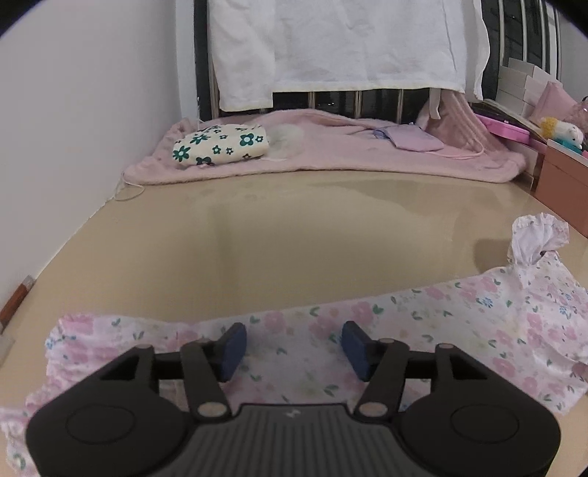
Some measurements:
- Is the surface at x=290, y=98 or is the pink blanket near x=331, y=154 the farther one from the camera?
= surface at x=290, y=98
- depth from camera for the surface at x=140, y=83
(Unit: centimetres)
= 42.8
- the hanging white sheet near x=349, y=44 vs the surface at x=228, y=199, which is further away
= hanging white sheet near x=349, y=44
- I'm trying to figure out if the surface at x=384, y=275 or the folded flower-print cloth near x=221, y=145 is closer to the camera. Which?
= surface at x=384, y=275
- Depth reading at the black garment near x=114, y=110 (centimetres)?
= Not found
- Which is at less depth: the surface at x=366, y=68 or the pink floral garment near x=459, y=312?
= pink floral garment near x=459, y=312
